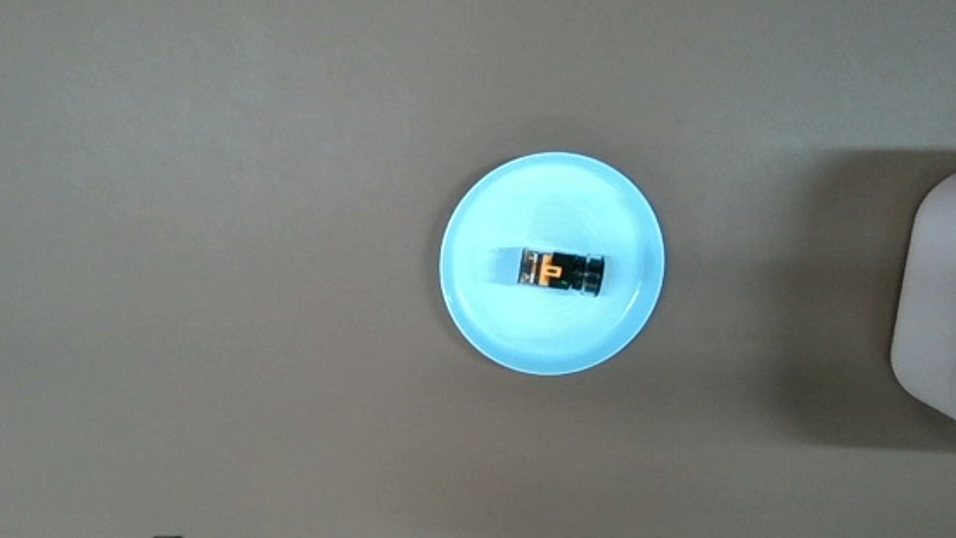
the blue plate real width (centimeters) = 19
